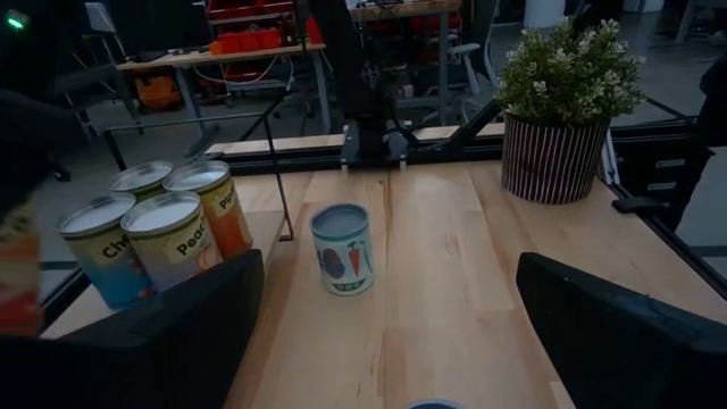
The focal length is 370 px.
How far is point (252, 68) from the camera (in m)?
3.65
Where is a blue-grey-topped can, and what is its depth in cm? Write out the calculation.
Location: (339, 222)
Opposite edges: (338, 205), (347, 294)
Apparent size = √((347 - 338)² + (294 - 205)²) = 89 px
Actual size ≈ 10.2 cm
Depth = focal length · actual size / apparent size = 370 · 10.2 / 89 = 42.4 cm
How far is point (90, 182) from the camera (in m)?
3.07
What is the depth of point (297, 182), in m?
0.68
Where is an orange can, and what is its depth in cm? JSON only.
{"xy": [202, 177], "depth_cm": 37.7}
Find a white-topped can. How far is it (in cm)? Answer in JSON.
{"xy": [165, 225], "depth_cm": 30.7}
